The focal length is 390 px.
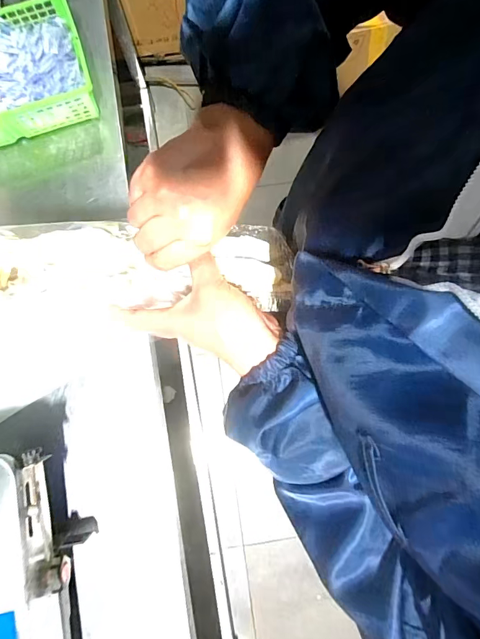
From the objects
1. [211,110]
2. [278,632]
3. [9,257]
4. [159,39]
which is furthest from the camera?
[278,632]

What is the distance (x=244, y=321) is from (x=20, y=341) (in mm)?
512

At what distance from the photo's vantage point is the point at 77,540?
0.62 metres

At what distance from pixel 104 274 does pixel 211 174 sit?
0.16 meters

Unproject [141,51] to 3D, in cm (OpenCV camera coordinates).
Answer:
(-34.9, -96.1, 122.4)

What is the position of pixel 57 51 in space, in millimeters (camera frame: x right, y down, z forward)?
(-331, -489, 621)

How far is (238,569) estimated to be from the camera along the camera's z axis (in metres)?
1.43

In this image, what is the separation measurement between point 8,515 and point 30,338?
272 millimetres

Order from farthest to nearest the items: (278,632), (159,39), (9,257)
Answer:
(278,632) → (159,39) → (9,257)

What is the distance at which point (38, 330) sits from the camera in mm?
664

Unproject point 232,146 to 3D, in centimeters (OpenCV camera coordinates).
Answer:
(-0.6, -13.1, 27.0)

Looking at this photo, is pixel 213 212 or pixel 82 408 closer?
pixel 213 212

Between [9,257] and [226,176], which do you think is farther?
[9,257]

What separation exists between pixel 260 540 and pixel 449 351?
147.0 centimetres

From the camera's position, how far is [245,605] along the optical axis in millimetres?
1413

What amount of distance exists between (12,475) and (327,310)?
0.46 m

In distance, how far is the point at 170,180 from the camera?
261 millimetres

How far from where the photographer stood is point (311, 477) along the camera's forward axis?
0.990ft

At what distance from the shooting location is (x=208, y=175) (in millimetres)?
269

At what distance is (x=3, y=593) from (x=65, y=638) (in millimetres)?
177

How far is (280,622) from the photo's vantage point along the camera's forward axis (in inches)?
56.46

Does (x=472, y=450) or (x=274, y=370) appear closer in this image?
(x=472, y=450)

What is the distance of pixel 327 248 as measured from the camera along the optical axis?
0.733 feet
